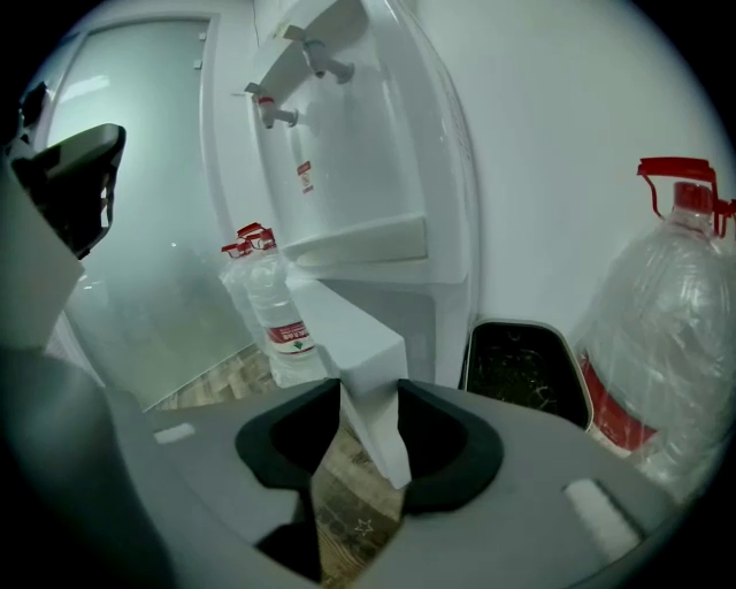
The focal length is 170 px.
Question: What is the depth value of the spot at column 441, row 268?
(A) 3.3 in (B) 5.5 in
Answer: (B)

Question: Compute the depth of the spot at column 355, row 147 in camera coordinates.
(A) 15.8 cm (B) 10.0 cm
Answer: (A)

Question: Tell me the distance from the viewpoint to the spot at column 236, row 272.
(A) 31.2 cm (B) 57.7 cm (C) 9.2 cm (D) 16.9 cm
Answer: (B)

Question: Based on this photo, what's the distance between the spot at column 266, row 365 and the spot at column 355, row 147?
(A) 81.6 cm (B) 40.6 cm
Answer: (A)

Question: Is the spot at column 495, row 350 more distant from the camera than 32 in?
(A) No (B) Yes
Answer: (A)

